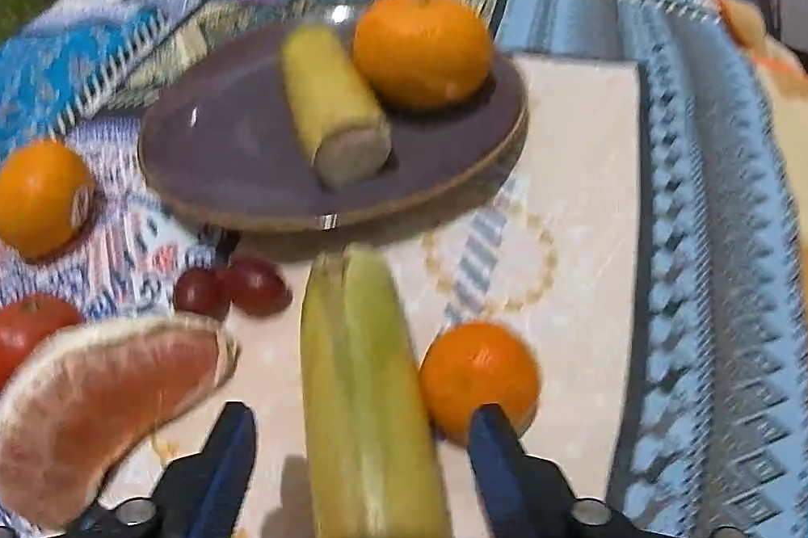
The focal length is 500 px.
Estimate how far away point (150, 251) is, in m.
0.210
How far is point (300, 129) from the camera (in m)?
0.199
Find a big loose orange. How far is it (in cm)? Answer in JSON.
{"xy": [39, 197], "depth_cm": 20.4}
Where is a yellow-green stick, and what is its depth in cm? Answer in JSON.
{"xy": [338, 108], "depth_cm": 18.8}
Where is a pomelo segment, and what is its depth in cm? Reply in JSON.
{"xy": [99, 407], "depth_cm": 14.5}
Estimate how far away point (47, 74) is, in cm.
30.7
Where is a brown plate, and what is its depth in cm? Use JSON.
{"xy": [229, 140], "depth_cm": 23.6}
